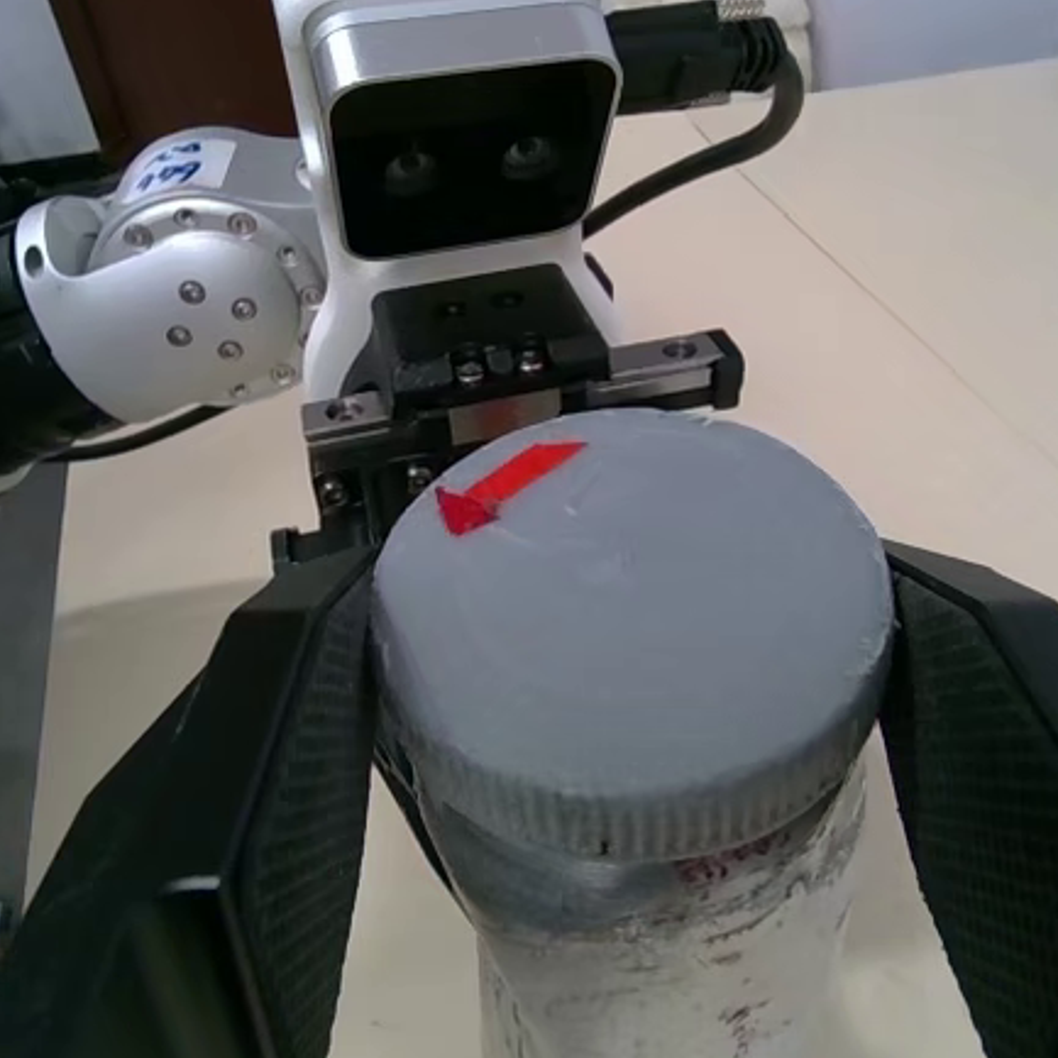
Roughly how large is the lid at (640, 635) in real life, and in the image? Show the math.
Actual size ~ 4.7 cm
Edges: (377, 635), (888, 635)
Size in the image = 888 - 377 = 511 px
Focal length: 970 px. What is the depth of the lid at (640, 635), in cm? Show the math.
Distance from the camera = focal length * actual size / size in the image = 970 * 4.7 / 511 = 8.9 cm
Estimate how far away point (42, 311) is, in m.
0.215
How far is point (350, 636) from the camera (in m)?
0.087
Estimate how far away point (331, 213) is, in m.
0.152
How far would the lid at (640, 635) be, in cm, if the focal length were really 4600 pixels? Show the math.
Distance from the camera = focal length * actual size / size in the image = 4600 * 4.7 / 511 = 42.3 cm
